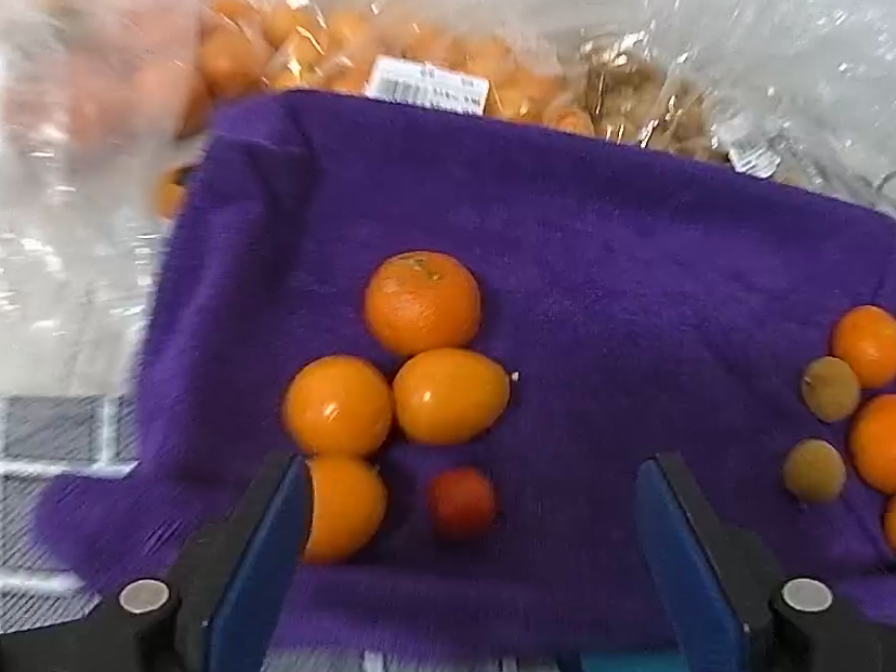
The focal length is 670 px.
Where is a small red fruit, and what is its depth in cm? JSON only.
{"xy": [459, 498], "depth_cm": 19.4}
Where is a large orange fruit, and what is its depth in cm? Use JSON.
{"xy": [422, 298], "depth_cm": 22.5}
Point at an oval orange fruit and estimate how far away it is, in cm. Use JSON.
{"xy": [338, 405], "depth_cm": 19.6}
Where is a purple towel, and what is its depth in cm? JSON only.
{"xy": [662, 298], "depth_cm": 28.7}
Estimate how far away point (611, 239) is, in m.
0.303
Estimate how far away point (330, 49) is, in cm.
30.4
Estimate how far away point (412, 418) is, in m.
0.207
